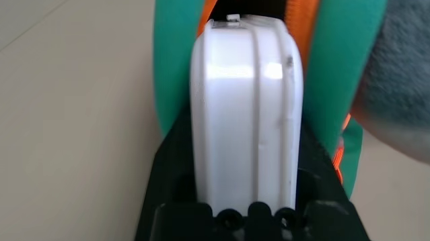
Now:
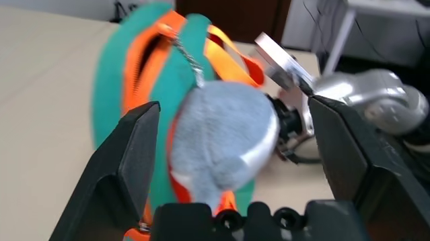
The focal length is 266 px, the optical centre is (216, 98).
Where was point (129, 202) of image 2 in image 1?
on the gripper
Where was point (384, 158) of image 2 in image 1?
on the gripper
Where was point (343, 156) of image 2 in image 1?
on the gripper
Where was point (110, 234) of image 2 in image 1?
on the gripper
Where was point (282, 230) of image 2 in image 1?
on the gripper
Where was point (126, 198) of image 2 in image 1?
on the gripper
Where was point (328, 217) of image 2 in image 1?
on the gripper
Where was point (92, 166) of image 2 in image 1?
on the gripper
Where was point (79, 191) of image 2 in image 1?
on the gripper
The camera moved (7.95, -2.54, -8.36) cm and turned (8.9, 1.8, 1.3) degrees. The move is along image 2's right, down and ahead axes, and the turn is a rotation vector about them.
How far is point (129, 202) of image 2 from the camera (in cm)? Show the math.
Match in image 1: it moves with the camera, so can't triangulate
Depth ≈ 8.6 cm
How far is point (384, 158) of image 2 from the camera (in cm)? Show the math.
Match in image 1: it moves with the camera, so can't triangulate
Depth ≈ 7.8 cm
